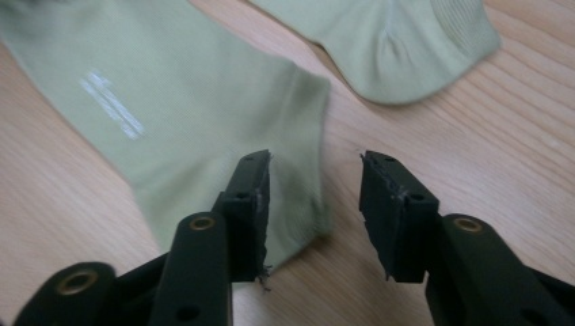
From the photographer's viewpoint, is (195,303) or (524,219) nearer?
(195,303)

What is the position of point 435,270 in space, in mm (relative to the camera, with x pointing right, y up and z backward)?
(35, -26, -69)

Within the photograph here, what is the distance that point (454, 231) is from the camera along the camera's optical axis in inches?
2.56

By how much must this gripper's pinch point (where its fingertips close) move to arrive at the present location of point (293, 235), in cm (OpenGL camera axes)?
(-0.6, -2.2, -0.5)

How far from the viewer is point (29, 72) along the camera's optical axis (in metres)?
0.14

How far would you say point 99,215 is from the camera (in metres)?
0.12

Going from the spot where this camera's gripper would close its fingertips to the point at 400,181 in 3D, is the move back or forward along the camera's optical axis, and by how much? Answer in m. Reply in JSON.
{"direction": "back", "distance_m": 0.035}

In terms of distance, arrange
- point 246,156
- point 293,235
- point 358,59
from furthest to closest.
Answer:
1. point 358,59
2. point 293,235
3. point 246,156

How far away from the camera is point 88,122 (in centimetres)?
13.1

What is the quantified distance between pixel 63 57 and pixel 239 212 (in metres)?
0.13

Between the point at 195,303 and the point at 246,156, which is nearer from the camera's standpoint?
the point at 195,303

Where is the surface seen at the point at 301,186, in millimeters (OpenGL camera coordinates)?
(6, -10, -122)

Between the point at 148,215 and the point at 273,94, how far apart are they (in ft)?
0.24

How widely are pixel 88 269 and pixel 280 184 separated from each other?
0.249ft

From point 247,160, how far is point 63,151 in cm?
9.3

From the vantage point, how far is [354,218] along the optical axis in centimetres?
11.9

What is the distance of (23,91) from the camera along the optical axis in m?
0.14

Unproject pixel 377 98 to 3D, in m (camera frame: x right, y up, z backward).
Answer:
(0.041, 0.029, -0.133)

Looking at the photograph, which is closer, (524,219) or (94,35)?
(524,219)

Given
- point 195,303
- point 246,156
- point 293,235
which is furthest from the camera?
point 293,235

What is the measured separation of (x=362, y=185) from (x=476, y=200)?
58mm

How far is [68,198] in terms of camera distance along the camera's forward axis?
0.403 ft

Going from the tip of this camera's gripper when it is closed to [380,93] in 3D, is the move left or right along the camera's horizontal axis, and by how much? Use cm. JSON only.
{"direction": "right", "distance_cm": 3.3}

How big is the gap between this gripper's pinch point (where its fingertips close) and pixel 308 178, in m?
0.01

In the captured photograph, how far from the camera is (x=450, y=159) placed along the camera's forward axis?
0.12 m

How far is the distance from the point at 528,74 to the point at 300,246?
13.1 centimetres

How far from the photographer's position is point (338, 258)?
0.12m
